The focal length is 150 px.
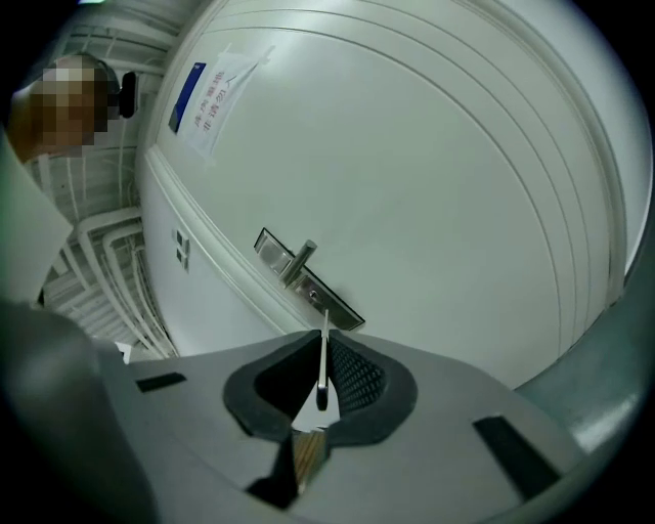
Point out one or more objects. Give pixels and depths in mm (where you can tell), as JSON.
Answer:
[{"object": "key", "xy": [323, 361]}, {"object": "lock", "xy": [313, 296], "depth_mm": 359}]

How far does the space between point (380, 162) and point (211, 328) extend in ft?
3.597

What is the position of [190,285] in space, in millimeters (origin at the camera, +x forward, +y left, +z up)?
(637, 703, -148)

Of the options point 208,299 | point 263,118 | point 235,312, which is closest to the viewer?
point 263,118

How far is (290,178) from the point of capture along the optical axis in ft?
0.948

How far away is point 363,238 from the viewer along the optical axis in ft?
0.933

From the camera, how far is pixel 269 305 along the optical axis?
1.405ft

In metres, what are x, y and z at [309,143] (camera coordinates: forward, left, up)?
(0.251, 0.033, 0.212)

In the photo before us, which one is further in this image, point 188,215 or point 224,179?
point 188,215

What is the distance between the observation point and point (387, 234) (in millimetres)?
267

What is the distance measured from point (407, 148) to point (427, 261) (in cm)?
20.0

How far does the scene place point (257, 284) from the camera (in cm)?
42.2

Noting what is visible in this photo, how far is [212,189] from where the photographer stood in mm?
370

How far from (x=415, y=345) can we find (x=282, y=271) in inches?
15.12

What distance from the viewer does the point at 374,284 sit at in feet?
1.017

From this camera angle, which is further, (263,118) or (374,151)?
(263,118)

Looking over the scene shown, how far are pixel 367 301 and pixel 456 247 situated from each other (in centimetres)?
21.0

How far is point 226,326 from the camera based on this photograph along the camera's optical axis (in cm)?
63.9
